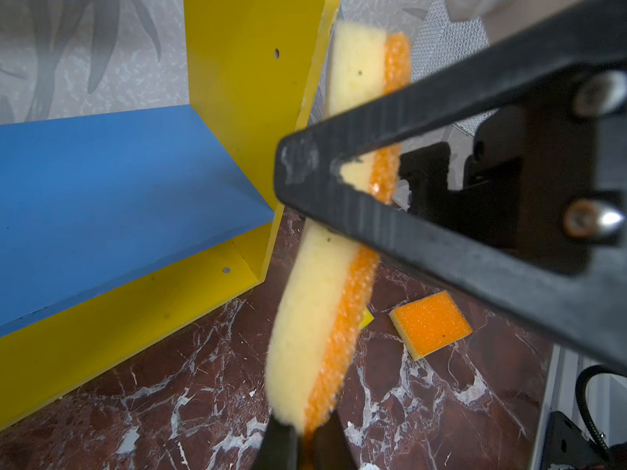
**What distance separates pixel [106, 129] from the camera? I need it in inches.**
Roughly 10.8 inches

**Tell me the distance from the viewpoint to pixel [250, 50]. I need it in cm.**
Roughly 21.4 centimetres

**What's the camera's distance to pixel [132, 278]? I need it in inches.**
Roughly 7.9 inches

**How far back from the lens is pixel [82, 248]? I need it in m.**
Roughly 0.196 metres

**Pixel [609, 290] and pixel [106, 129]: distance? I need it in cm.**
Roughly 37.3 centimetres

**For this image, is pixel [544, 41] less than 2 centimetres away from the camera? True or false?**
False

